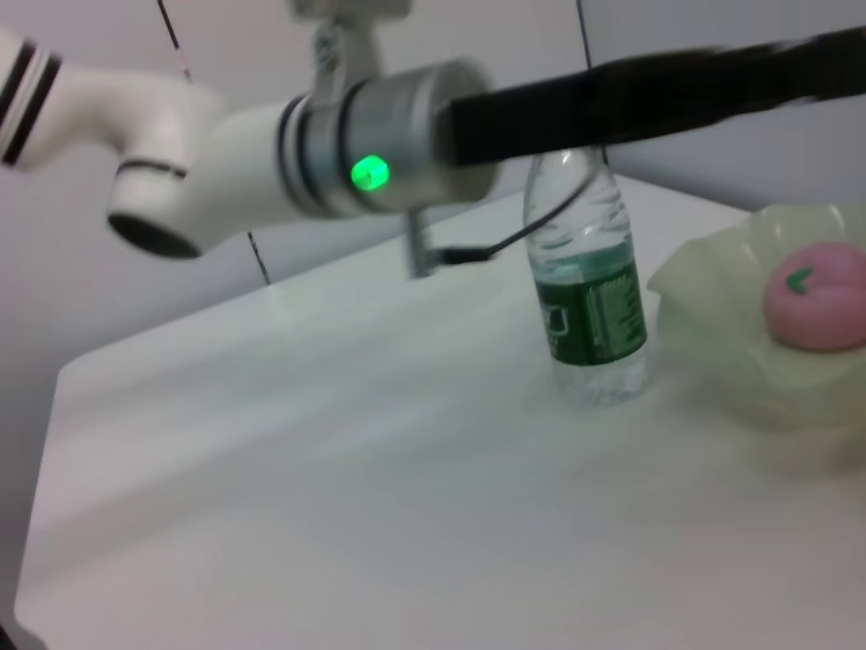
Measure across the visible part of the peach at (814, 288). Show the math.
True size ≈ 6.5 cm
Opposite edges: (814, 244), (814, 351)
Size in pixels = 351 − 244 = 107 px
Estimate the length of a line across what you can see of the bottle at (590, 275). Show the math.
True size ≈ 5.8 cm
Opposite edges: (534, 284), (636, 268)
Size in pixels = √((636 − 534)² + (284 − 268)²) = 103 px
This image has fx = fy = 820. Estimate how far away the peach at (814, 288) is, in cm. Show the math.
Distance = focal length × true size / size in pixels = 820 × 6.5 / 107 = 49.8 cm
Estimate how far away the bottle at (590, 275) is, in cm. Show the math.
Distance = focal length × true size / size in pixels = 820 × 5.8 / 103 = 46.2 cm
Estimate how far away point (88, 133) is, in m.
0.439
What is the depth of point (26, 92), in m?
0.418
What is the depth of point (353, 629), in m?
0.383
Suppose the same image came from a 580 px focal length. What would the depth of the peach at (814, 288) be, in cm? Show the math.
Distance = focal length × true size / size in pixels = 580 × 6.5 / 107 = 35.2 cm
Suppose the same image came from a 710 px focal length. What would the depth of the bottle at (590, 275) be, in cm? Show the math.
Distance = focal length × true size / size in pixels = 710 × 5.8 / 103 = 40.0 cm
